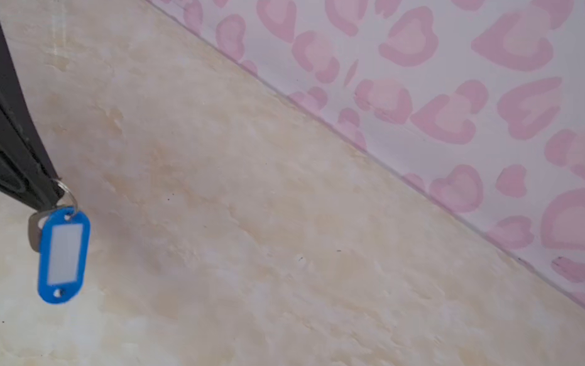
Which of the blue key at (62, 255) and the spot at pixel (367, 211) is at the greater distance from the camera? the spot at pixel (367, 211)
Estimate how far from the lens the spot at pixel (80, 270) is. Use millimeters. 183 millimeters
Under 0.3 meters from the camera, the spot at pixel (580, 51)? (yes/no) no
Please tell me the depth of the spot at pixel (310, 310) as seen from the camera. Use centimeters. 39.2 centimeters
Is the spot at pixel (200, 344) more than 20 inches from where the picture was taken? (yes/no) no
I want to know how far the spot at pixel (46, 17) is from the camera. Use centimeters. 56.1 centimeters
